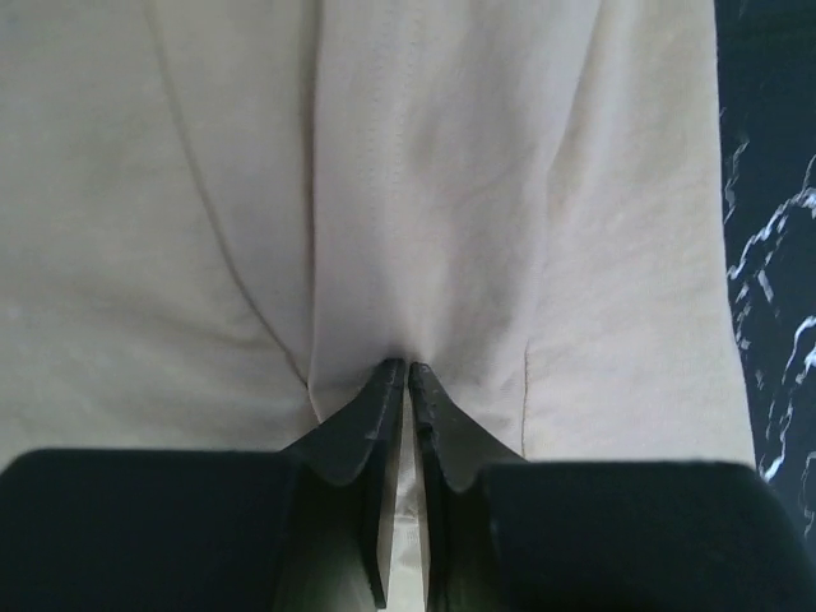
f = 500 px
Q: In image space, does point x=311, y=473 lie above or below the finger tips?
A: below
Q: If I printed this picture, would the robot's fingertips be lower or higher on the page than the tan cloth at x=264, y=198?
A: lower
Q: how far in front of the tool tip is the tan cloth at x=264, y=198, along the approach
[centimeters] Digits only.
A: 2
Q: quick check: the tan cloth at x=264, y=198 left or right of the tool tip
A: left
